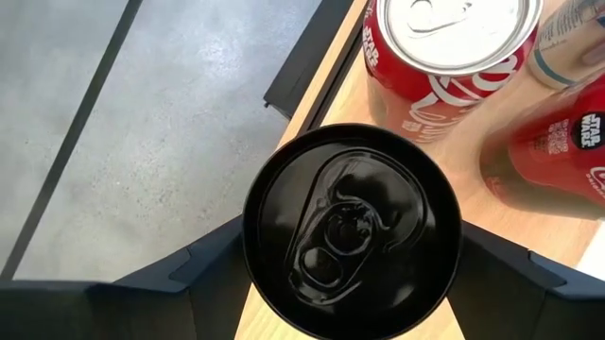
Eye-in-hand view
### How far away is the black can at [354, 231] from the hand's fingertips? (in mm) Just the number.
21

